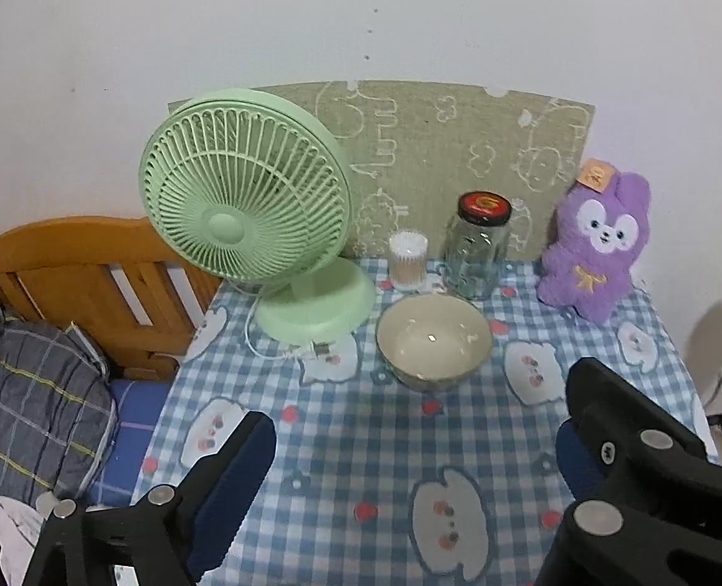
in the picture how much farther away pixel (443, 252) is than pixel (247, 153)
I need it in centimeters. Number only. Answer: 31.8
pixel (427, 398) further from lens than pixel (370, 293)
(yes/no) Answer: No
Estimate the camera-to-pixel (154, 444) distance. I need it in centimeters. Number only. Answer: 38.9
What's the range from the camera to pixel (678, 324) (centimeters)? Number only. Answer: 62.4
